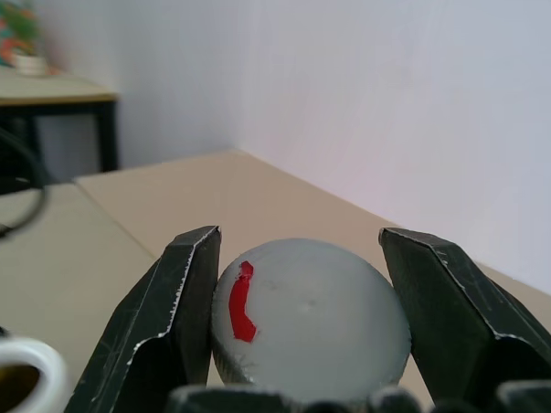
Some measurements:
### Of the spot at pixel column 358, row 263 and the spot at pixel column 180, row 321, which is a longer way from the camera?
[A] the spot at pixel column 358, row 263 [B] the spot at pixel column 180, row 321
[A] the spot at pixel column 358, row 263

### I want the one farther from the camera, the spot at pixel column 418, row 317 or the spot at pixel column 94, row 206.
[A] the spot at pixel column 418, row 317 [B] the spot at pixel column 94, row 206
[B] the spot at pixel column 94, row 206

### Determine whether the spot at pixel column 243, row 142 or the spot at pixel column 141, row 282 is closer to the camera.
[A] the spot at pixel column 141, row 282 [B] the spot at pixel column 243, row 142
[A] the spot at pixel column 141, row 282

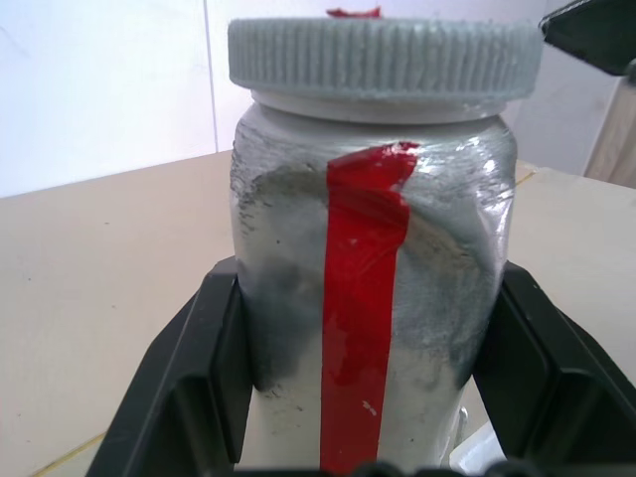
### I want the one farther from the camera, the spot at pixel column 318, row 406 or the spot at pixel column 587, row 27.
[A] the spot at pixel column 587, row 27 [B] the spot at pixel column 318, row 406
[A] the spot at pixel column 587, row 27

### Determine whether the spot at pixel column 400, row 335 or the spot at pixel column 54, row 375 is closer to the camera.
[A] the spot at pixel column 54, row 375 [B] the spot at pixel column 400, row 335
[B] the spot at pixel column 400, row 335

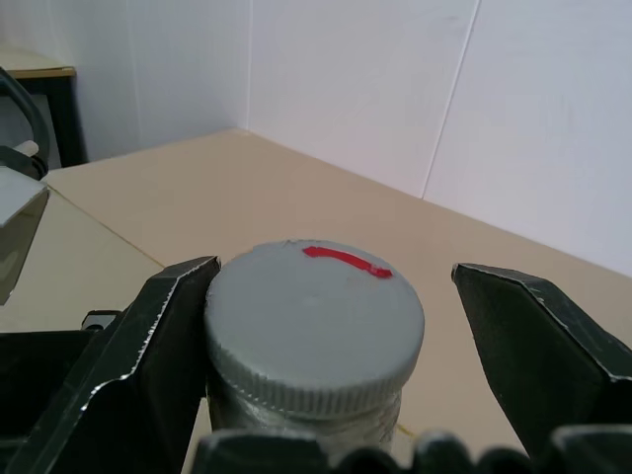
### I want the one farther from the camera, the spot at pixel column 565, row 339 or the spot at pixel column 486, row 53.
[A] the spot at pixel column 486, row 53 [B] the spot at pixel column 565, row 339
[A] the spot at pixel column 486, row 53

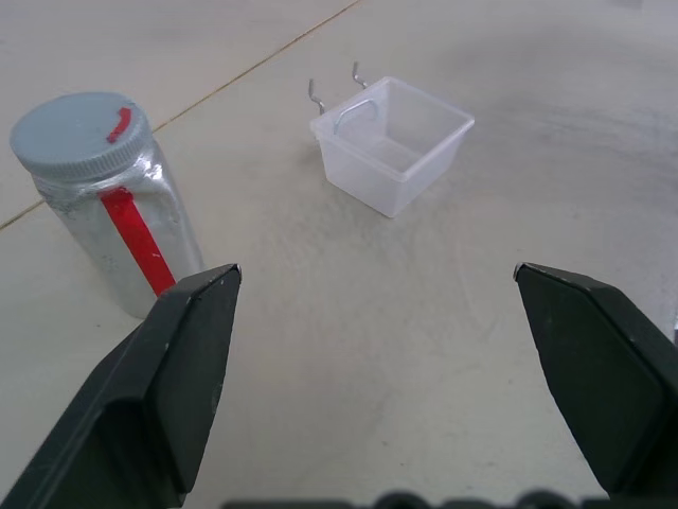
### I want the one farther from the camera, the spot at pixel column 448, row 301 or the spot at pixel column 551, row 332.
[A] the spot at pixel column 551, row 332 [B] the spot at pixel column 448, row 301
[B] the spot at pixel column 448, row 301

